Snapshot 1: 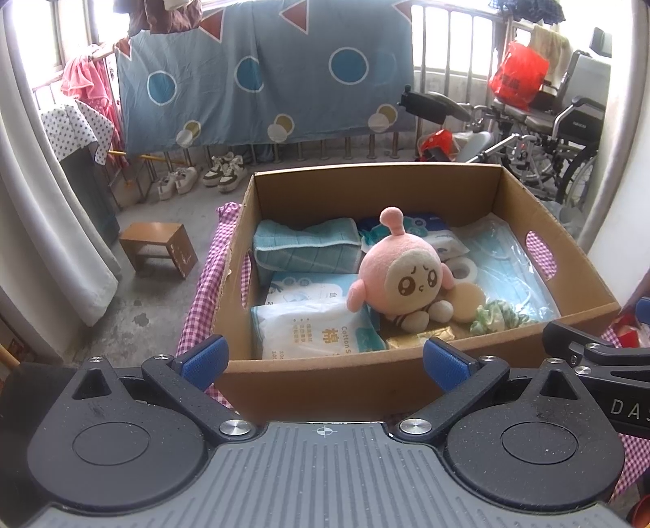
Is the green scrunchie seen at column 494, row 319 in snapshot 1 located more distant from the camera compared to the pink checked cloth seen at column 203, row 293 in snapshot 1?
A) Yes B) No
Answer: B
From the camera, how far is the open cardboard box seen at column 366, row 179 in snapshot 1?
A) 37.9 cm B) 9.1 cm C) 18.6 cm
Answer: A
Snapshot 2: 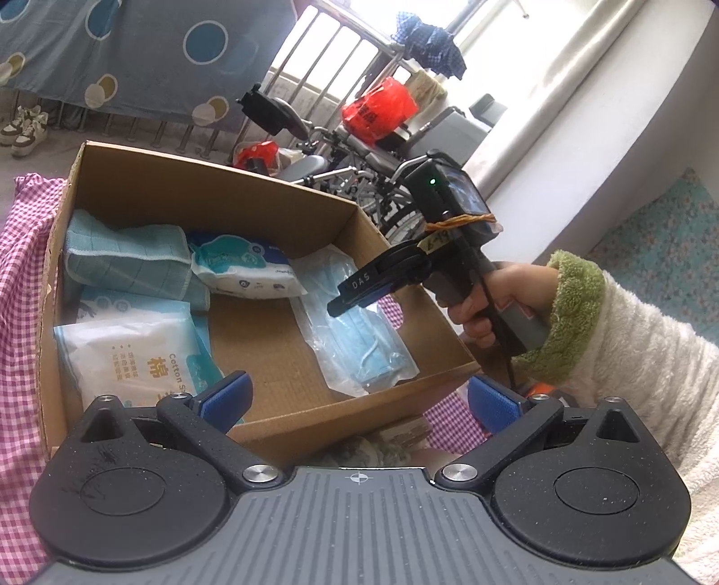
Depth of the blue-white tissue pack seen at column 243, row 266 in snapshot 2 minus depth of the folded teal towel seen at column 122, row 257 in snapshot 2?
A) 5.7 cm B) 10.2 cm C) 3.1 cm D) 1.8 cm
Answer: B
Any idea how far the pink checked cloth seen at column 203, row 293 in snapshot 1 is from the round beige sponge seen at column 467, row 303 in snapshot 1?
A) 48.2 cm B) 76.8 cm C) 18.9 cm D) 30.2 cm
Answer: D
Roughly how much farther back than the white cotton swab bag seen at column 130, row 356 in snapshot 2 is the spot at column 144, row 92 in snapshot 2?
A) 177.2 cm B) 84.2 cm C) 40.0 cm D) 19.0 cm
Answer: B
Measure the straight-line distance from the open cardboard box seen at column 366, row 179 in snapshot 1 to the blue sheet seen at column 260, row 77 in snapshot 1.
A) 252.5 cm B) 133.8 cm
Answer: B
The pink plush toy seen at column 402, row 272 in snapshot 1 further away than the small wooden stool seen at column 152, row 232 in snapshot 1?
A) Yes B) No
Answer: B
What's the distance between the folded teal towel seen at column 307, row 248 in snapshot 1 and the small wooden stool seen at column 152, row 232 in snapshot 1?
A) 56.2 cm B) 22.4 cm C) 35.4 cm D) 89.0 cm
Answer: D
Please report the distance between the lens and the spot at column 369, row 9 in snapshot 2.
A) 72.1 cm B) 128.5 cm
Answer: B
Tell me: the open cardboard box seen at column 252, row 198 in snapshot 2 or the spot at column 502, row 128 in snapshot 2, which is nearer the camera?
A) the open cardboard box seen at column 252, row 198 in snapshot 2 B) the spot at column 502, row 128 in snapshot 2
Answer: A
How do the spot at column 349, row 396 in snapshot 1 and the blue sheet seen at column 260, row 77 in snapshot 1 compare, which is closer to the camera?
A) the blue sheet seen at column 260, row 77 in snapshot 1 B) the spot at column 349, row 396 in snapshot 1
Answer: B
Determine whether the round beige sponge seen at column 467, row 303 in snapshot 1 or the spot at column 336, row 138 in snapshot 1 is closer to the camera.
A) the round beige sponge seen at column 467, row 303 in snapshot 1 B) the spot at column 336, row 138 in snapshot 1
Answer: A
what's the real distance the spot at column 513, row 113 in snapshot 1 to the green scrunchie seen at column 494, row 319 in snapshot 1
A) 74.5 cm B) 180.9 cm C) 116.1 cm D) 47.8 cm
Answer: C
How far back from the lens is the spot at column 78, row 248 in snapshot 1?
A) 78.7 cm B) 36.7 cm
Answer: A
